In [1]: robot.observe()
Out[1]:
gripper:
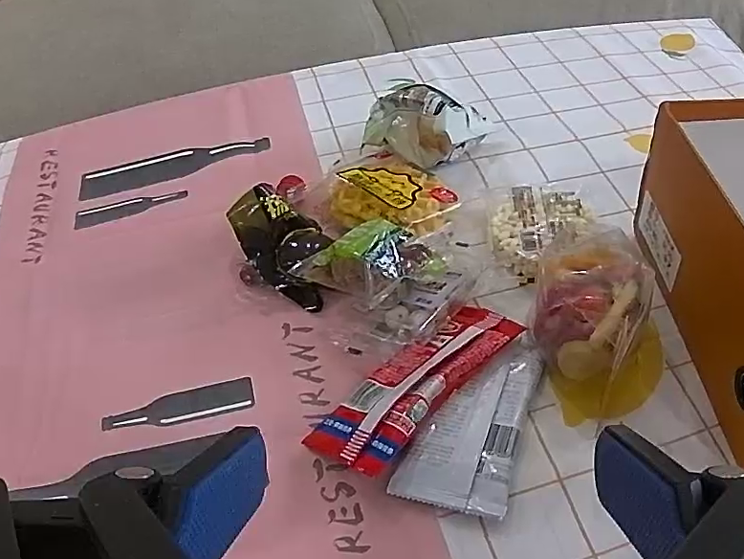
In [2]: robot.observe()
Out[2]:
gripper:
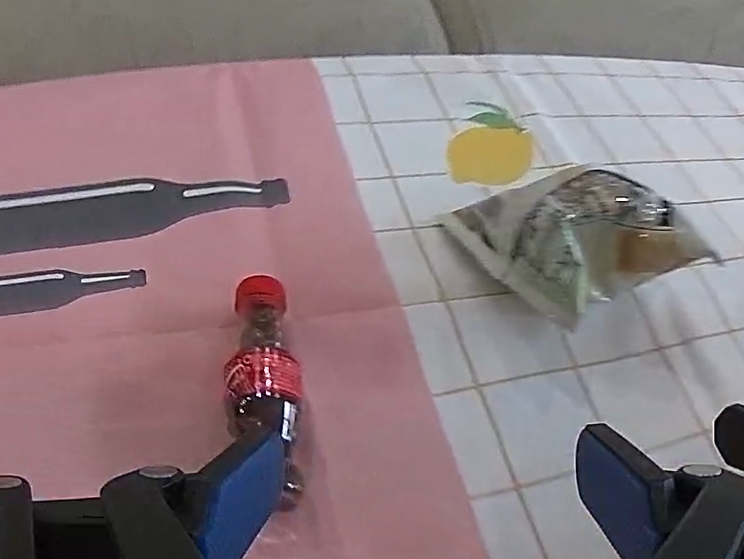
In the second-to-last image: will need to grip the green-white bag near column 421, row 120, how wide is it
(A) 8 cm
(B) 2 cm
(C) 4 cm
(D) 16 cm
(A)
